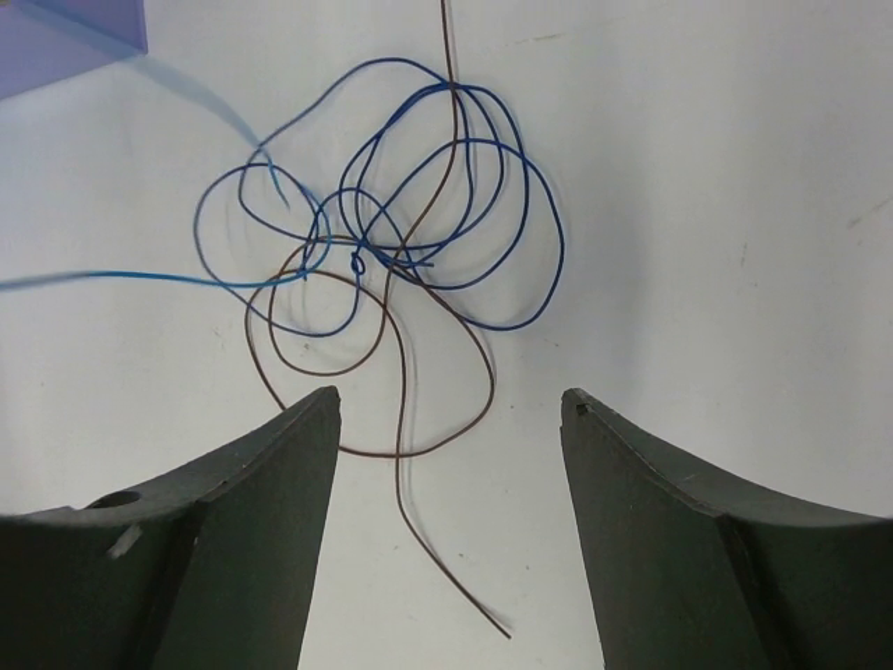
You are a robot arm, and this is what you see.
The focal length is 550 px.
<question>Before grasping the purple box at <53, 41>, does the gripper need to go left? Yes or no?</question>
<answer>yes</answer>
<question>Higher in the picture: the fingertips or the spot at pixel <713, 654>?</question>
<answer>the fingertips</answer>
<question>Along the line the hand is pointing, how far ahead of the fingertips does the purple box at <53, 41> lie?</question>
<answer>25.4 cm</answer>
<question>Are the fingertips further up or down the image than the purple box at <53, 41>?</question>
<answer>down</answer>
